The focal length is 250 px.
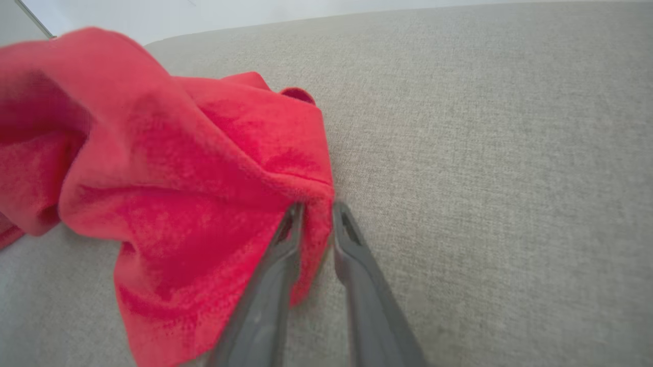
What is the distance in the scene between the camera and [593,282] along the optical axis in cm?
7.5

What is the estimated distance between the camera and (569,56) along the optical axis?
138mm

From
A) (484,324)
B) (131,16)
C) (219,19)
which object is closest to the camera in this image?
(484,324)

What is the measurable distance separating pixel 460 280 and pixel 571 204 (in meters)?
0.052

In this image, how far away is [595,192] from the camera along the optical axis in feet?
0.294

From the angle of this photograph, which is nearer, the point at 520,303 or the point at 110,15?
the point at 520,303

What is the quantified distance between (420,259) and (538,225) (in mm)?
44

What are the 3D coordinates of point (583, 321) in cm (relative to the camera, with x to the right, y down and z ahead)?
(7.7, 4.2, 7.0)

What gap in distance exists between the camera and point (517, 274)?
0.081 meters

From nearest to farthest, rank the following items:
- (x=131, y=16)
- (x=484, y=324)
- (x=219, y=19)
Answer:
(x=484, y=324) < (x=219, y=19) < (x=131, y=16)

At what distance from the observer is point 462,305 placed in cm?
8.0

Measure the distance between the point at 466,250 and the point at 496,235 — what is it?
12 mm

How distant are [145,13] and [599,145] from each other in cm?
85.7

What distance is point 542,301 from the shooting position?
7.5cm

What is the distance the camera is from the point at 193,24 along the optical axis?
1.870 ft

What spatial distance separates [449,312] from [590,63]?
0.533 ft

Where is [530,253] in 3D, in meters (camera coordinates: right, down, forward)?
(0.070, 0.024, 0.084)

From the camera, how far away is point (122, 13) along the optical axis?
0.620 metres

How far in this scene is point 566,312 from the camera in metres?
0.072

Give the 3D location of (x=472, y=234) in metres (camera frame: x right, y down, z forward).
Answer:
(0.054, 0.019, 0.091)

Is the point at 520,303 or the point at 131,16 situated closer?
the point at 520,303

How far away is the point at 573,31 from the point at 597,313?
0.185 metres
